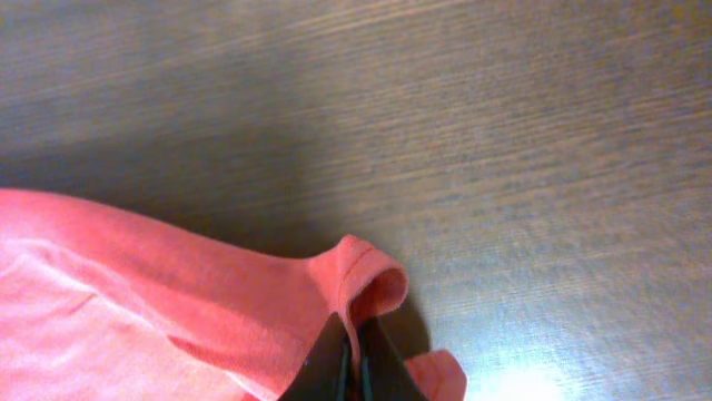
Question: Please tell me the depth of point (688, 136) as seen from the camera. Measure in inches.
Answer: 6.2 inches

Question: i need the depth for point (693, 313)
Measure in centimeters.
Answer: 15.4 centimeters

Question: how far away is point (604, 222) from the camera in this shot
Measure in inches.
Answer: 6.2 inches

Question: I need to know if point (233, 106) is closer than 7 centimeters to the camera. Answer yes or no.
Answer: no

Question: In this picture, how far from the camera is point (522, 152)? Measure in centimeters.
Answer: 16.2 centimeters

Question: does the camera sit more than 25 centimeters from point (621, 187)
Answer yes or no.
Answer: no

